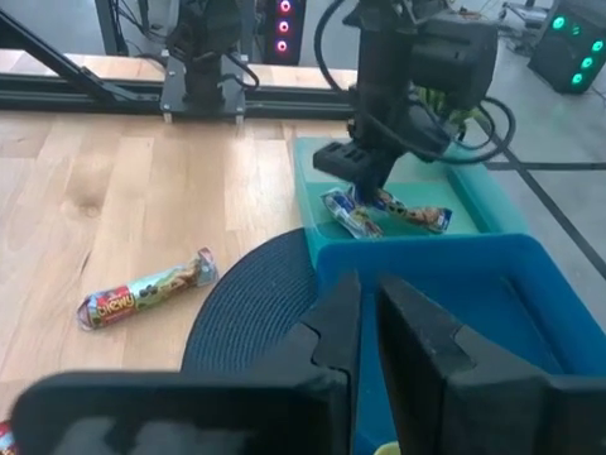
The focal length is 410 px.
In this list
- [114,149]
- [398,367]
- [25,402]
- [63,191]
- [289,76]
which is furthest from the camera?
[289,76]

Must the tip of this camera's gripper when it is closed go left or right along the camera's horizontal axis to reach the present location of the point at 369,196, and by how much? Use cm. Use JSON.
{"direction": "right", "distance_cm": 6.5}

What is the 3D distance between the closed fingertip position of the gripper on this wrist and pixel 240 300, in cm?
34.2

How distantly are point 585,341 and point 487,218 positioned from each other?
194mm

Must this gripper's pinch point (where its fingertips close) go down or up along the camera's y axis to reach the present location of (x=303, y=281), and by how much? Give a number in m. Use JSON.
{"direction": "down", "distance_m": 0.043}

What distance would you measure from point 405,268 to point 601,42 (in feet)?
12.940

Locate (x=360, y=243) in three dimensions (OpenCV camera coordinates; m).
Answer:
(0.059, 0.016, 0.415)

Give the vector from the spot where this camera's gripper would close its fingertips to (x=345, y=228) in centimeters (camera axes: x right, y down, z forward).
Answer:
(3.8, -1.7, 41.6)

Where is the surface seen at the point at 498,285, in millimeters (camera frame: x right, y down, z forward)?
(241, 71, 487)

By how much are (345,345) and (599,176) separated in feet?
10.192

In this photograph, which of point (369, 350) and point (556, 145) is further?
point (556, 145)

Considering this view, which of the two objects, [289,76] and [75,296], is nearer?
[75,296]

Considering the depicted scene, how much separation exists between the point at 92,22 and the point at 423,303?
3267 mm

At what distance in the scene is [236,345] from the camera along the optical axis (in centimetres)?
39.9

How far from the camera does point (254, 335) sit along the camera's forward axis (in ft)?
1.339

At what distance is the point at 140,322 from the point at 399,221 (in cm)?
32.9

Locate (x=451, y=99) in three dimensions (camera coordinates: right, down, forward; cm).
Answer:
(14.2, -12.2, 37.8)

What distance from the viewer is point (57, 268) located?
44.0 centimetres

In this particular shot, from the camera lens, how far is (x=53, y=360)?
14.64 inches

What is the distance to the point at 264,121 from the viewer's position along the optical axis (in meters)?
0.695

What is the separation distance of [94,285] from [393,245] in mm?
314

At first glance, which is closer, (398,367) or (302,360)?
(302,360)

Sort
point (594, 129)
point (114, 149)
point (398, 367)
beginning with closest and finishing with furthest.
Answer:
point (398, 367) → point (114, 149) → point (594, 129)

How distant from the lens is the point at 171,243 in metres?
0.483

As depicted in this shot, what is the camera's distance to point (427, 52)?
373 millimetres

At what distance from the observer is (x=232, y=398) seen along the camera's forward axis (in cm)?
3.4

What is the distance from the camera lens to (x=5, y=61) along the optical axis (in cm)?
71.3
